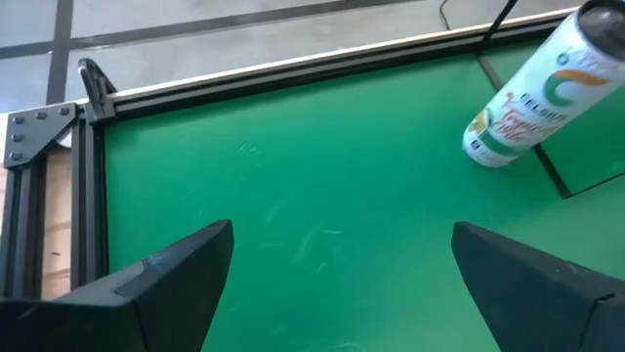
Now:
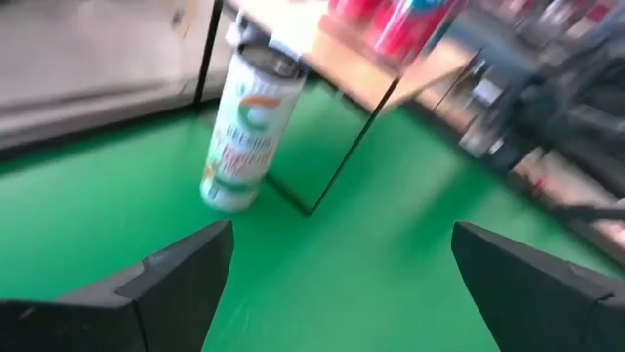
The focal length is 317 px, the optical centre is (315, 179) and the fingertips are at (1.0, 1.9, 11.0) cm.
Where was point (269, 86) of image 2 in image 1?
[603, 63]
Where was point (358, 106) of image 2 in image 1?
out of view
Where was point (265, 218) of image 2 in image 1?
[514, 183]
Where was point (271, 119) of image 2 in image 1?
[583, 97]
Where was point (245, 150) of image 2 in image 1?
[533, 119]
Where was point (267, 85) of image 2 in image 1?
[600, 62]
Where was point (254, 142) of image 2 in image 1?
[547, 114]
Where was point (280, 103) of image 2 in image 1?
[606, 83]
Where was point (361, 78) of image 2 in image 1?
out of view
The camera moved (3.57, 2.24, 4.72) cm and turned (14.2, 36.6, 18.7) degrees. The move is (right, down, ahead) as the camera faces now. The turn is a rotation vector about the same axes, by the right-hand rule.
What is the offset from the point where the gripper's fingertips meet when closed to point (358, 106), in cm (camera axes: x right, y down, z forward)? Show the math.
Same point in image 1: out of view, so can't triangulate
Depth ~ 27.2 cm
Right of the camera = (x - centre x) * depth / focal length = (358 - 315) * 27.2 / 317 = 3.7 cm
Down from the camera = (y - centre y) * depth / focal length = (106 - 179) * 27.2 / 317 = -6.3 cm
From the fingertips = (right, down, depth) - fingertips = (3.7, -6.3, 27.2) - (1.0, 1.9, 11.0) = (2.7, -8.2, 16.2) cm
Would closing now pinch that exact spot? no
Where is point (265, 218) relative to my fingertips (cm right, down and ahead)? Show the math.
Same point in image 1: (514, 183)
Lens distortion: small, but the parallax is too slight for a reliable depth
Depth ~ 32.9 cm
Right of the camera = (x - centre x) * depth / focal length = (265 - 315) * 32.9 / 317 = -5.2 cm
Down from the camera = (y - centre y) * depth / focal length = (218 - 179) * 32.9 / 317 = 4.0 cm
From the fingertips = (right, down, depth) - fingertips = (-5.2, 4.0, 32.9) - (1.0, 1.9, 11.0) = (-6.2, 2.1, 21.9) cm
Would closing now pinch that exact spot? no
